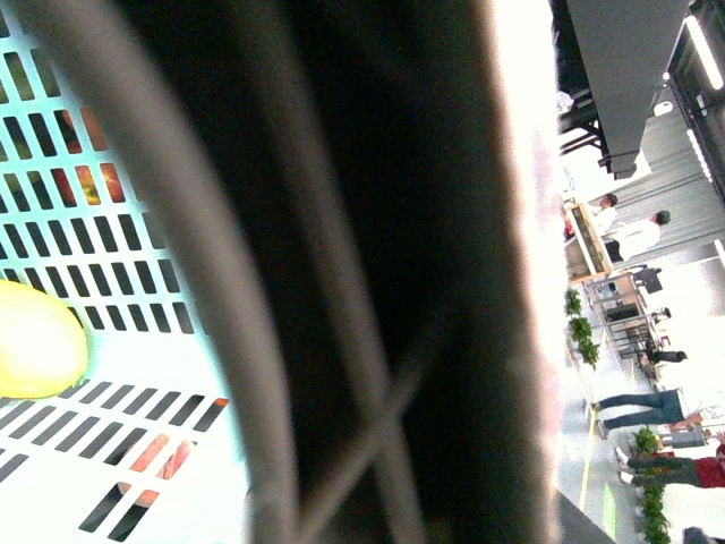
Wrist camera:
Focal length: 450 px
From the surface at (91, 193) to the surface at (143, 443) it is one hundred thirty-five millimetres.
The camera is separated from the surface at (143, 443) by two hundred thirty-six millimetres.
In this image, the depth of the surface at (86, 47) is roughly sixty-seven millimetres.
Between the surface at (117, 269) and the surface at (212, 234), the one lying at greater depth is the surface at (117, 269).
